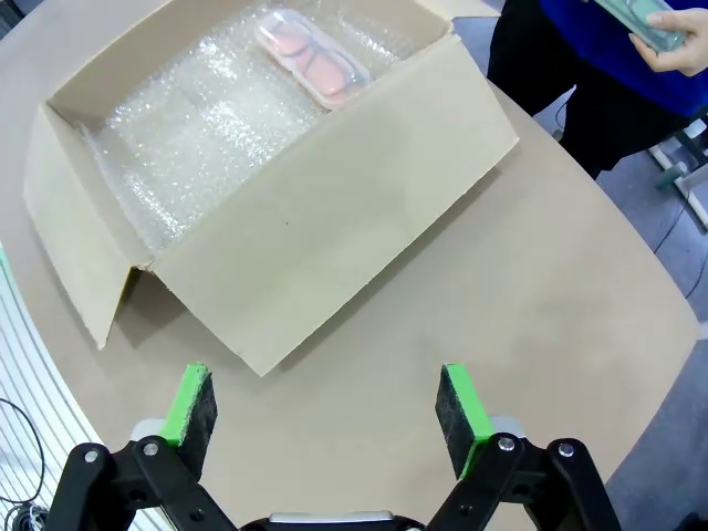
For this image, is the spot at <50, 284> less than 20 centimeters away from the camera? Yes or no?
No
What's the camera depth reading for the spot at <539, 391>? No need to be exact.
In this image, the depth of the spot at <539, 391> is roughly 35 centimeters.
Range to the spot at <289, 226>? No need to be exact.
The estimated depth of the spot at <289, 226> from the camera is 30 centimeters.
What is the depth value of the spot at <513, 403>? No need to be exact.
Relative to the camera, the spot at <513, 403> sits at a depth of 35 centimeters.
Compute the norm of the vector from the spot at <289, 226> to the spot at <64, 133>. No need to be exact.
The actual distance between the spot at <289, 226> and the spot at <64, 133> is close to 27 centimeters.
